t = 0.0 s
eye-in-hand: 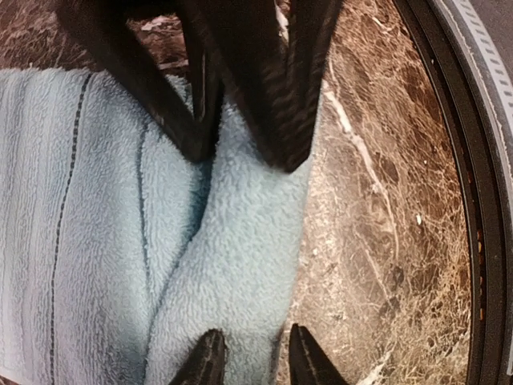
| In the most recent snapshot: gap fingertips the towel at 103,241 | 7 cm |
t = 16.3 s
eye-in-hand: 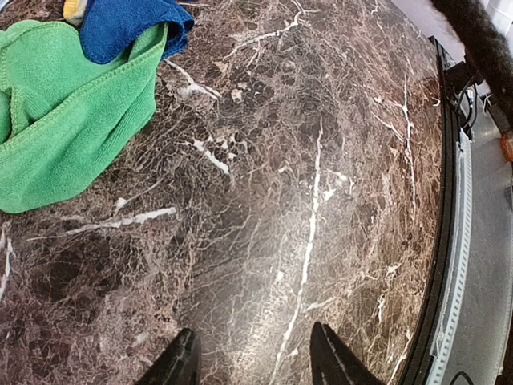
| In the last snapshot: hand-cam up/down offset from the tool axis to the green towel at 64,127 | Up: 7 cm |
